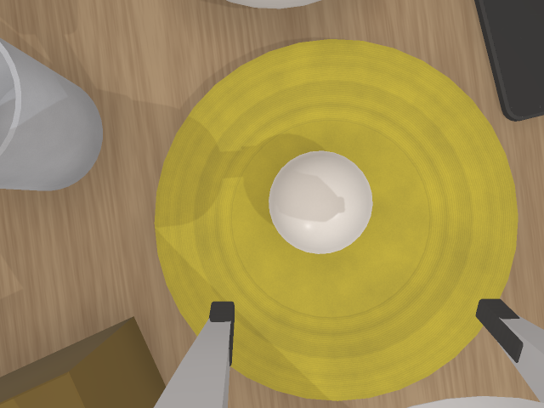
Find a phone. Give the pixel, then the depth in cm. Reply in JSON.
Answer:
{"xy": [543, 55], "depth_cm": 28.3}

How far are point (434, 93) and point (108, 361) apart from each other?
0.278m

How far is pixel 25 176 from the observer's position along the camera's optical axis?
0.737 ft

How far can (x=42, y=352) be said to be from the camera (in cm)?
28.7

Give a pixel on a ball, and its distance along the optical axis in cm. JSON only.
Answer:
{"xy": [320, 202], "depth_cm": 21.9}

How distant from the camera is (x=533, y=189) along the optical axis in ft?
0.957

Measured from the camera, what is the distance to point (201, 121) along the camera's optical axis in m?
0.269

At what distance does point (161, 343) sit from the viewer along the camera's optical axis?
28.8cm

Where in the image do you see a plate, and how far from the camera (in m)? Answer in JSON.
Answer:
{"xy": [405, 249], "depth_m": 0.286}

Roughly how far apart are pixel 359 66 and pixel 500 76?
0.342ft

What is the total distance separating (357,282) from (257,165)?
0.374 ft

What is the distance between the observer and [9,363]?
28.6 centimetres

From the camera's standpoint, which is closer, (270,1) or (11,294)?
(270,1)

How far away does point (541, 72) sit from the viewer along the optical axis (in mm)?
283

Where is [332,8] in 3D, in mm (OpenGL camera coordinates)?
(45, 147, -289)

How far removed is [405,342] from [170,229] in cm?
18.6

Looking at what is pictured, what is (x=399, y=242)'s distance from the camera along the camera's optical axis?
0.286 meters

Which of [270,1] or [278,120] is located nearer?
[270,1]

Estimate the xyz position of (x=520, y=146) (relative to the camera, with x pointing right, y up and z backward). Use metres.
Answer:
(0.184, 0.043, -0.291)
